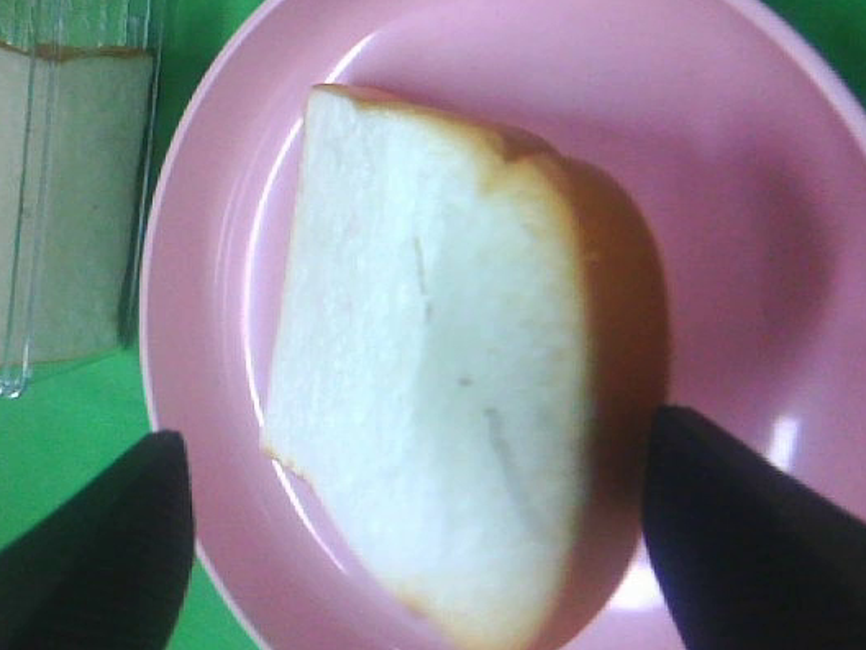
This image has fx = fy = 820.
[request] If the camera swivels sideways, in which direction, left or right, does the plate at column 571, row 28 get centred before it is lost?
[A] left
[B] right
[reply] B
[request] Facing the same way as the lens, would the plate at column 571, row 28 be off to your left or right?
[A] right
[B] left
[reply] A
